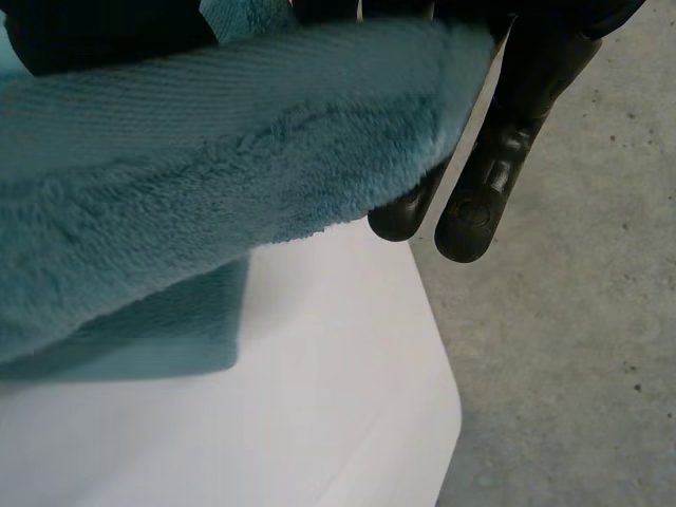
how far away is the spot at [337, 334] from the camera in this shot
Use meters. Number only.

0.348

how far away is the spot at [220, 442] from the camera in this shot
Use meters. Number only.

0.218

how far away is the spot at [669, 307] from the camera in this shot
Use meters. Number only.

0.460

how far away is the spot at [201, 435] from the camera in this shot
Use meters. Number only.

0.209

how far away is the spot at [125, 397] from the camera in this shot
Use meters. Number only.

0.182

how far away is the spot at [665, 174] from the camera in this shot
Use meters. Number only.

0.442

